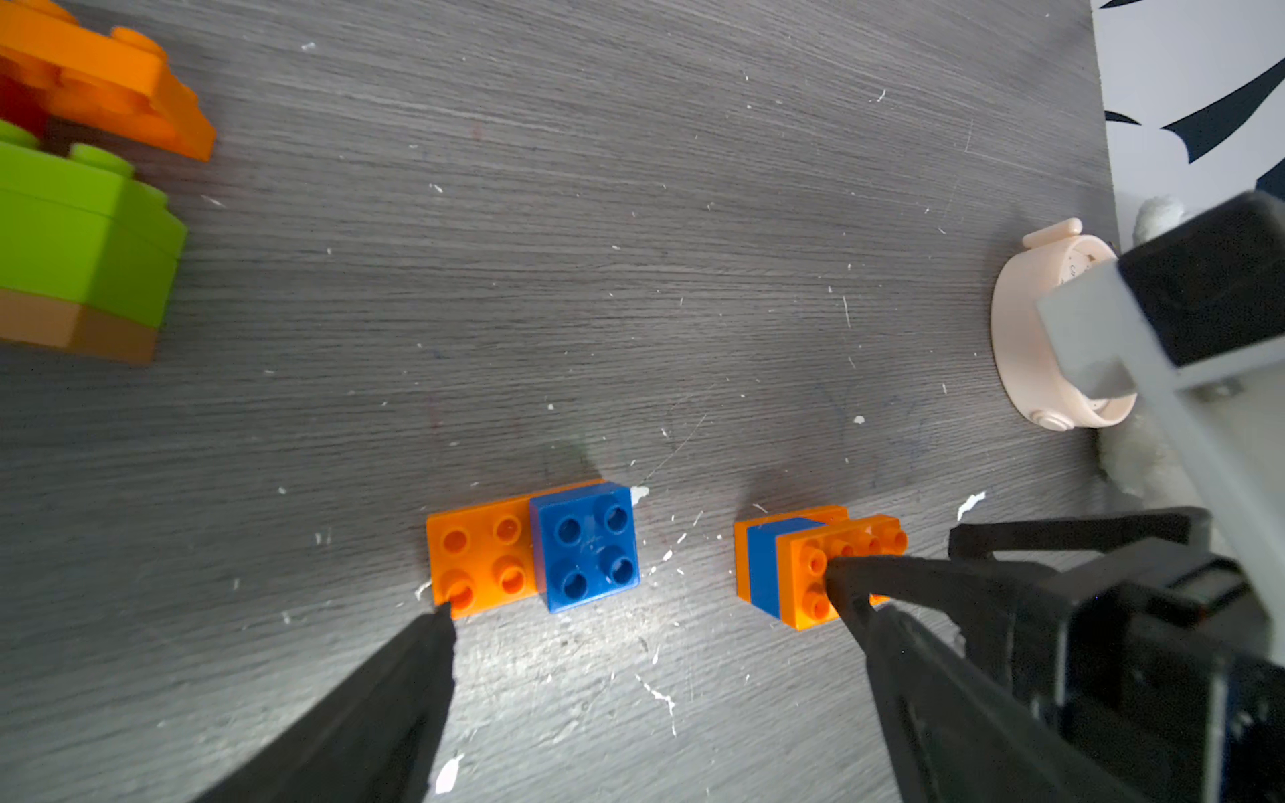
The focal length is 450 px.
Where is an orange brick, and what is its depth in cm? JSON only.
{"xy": [479, 539], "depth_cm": 14.8}
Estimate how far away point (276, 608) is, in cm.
13.2
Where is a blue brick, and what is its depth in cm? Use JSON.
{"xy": [582, 520], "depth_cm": 14.3}
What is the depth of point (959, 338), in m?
0.299
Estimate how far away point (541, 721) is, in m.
0.163
